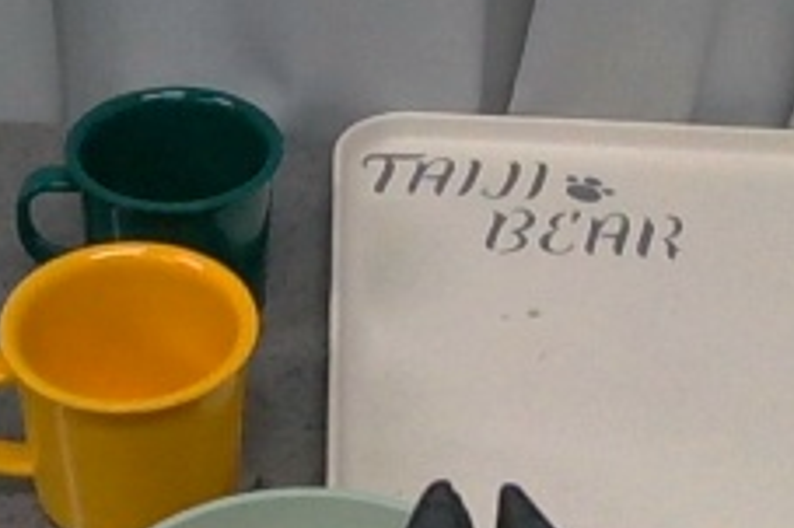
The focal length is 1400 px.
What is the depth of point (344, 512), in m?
0.380
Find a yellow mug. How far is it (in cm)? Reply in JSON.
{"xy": [131, 337], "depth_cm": 44.8}
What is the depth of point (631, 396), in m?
0.505
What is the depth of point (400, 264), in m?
0.562
